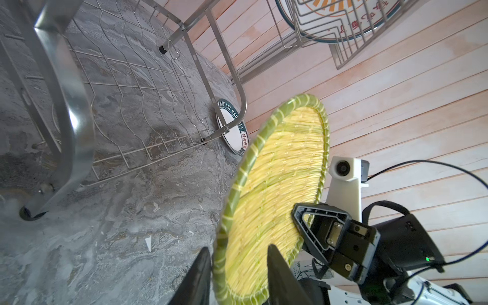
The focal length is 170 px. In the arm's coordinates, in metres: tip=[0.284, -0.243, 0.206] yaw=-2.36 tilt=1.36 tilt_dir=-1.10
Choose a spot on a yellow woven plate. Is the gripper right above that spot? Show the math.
Yellow woven plate: at (279, 179)
Going straight down, the gripper lands at: (82, 289)
Offset right in the image ≈ 0.042 m
Offset up in the image ≈ 0.065 m
Image right, in the arm's axes = (cos(yaw), sin(yaw)) = (cos(-2.36), sin(-2.36)) = (-0.710, -0.704)
Image up, in the arm's axes = (-sin(yaw), cos(yaw)) = (0.704, -0.710)
Move = offset right × image right + offset up × image up = 0.042 × (-0.710, -0.704) + 0.065 × (0.704, -0.710) = (0.016, -0.076) m
Target = tip + move = (0.284, -0.243) + (0.016, -0.076) = (0.300, -0.319) m
Length of the move = √(0.016² + (-0.076)²) = 0.078 m
Lined up (within 0.02 m)? 0.078 ≥ 0.02, so no
